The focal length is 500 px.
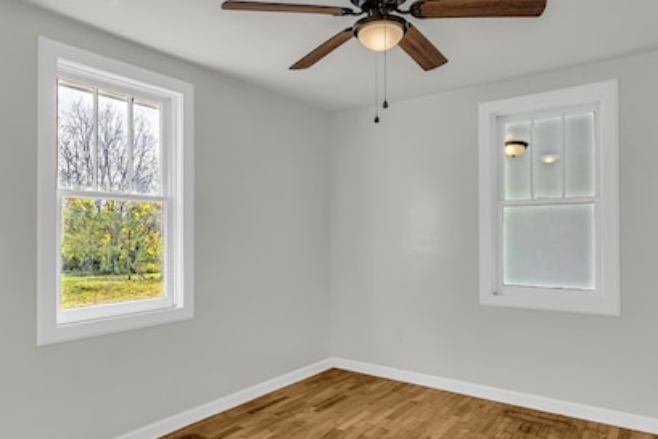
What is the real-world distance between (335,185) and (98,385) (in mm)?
2910

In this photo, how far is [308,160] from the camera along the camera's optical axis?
4644 millimetres

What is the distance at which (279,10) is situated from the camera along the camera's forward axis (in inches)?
81.0

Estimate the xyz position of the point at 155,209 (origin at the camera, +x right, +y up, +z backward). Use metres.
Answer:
(-1.19, 0.07, -3.26)

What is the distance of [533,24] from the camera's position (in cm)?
304

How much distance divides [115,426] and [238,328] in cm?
121

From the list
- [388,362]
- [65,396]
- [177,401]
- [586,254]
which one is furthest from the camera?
[388,362]

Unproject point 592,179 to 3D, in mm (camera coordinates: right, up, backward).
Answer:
(1870, 286, -3878)

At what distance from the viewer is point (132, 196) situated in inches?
119

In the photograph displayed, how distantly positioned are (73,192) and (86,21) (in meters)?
0.96

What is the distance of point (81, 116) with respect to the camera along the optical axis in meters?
2.81

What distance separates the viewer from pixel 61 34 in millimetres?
2590

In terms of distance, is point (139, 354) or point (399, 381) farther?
point (399, 381)

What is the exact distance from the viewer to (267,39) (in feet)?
9.92

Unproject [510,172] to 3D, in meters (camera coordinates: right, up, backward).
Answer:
(1.42, 0.37, -4.21)

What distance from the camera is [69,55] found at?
2625 mm

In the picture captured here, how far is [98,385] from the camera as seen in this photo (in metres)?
2.73

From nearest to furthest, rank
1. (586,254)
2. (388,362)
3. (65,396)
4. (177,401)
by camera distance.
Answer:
(65,396), (177,401), (586,254), (388,362)

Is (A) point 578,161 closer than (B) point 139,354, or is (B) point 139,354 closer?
(B) point 139,354

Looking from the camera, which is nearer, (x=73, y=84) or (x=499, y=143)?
(x=73, y=84)

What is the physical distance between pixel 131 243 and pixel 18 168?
0.88m

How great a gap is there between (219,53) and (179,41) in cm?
32

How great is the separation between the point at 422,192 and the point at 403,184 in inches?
7.6
